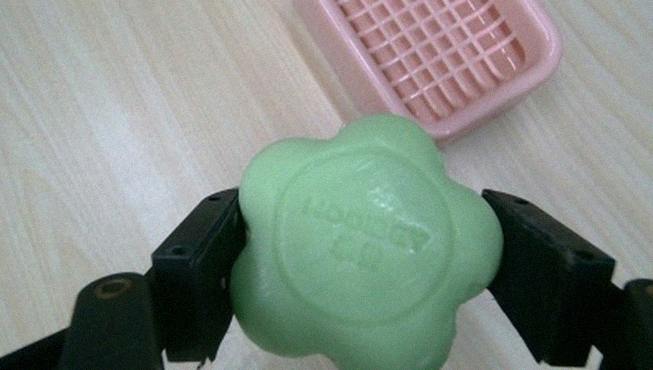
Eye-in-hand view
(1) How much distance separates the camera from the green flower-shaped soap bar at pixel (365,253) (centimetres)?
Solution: 7.1 centimeters
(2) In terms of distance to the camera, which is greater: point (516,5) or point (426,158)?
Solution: Point (516,5)
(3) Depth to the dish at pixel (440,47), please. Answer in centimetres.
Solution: 17.5 centimeters
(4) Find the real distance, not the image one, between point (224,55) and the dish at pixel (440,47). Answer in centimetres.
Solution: 11.1 centimeters
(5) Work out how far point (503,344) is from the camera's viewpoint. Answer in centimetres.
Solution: 17.1 centimeters
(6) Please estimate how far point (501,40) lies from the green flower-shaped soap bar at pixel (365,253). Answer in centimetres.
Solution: 15.2 centimeters
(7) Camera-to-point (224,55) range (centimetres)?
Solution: 19.0 centimeters
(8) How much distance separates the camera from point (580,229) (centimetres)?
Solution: 17.8 centimeters
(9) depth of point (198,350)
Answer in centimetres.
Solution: 6.9 centimeters
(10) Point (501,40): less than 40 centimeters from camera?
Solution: Yes
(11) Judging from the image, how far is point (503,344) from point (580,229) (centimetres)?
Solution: 6.9 centimeters
